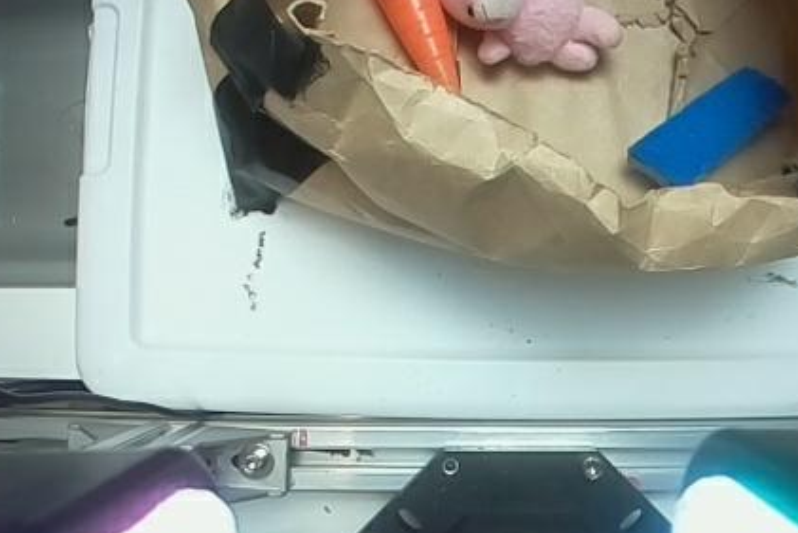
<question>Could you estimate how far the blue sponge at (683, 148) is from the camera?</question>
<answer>10.4 in</answer>
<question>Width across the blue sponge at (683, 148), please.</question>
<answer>1.1 in</answer>
